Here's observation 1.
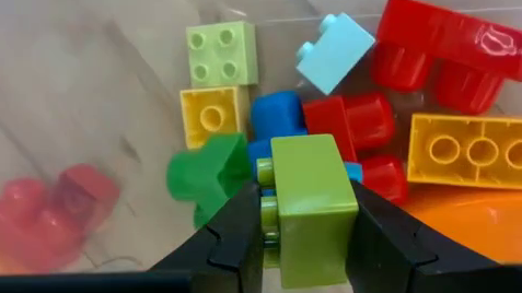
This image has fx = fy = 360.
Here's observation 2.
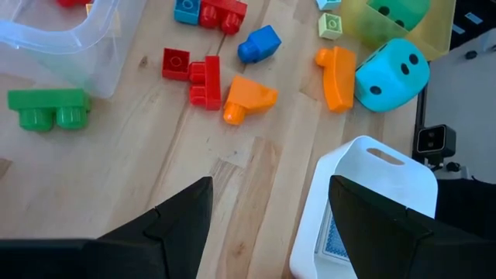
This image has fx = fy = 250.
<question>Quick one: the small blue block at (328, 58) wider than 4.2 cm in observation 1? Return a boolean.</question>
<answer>False</answer>
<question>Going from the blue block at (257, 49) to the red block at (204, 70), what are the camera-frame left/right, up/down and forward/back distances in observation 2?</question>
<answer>Left: 7 cm; down: 4 cm; back: 2 cm.</answer>
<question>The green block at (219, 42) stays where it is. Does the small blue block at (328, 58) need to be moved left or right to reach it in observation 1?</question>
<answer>Left.</answer>
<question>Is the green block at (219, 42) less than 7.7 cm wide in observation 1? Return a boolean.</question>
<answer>True</answer>
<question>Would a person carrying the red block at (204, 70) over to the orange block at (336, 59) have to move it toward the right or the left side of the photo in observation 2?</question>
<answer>Right.</answer>
